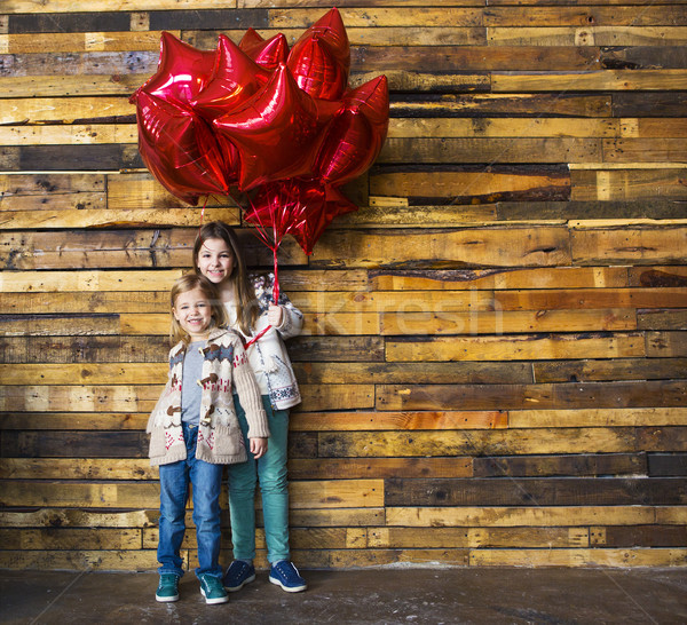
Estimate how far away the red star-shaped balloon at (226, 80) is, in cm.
183.9
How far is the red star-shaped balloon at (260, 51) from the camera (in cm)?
204.9
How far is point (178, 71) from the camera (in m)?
2.010
